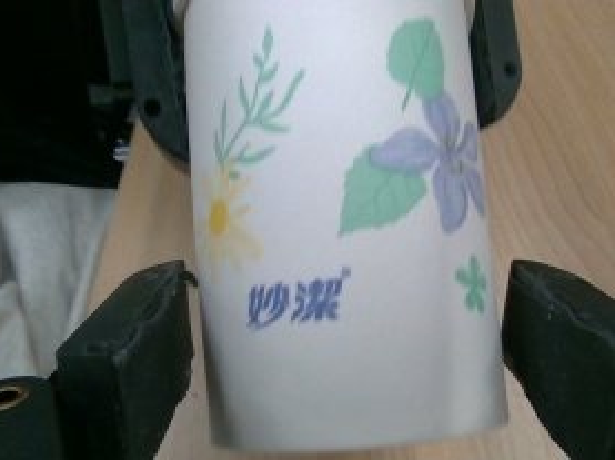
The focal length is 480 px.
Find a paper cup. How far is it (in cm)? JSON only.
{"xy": [351, 350], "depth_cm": 9.5}
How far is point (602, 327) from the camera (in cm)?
7.2
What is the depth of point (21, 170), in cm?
30.8
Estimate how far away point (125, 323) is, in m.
0.07
